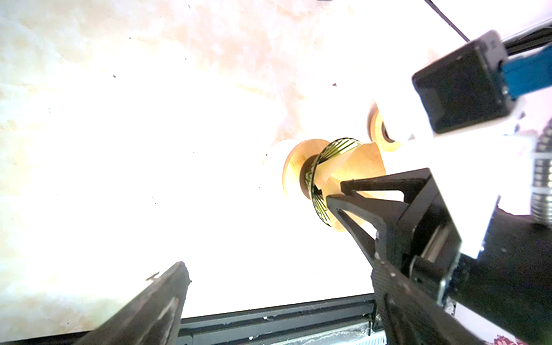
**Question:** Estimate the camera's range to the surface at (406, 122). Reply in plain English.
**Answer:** That's 0.100 m.

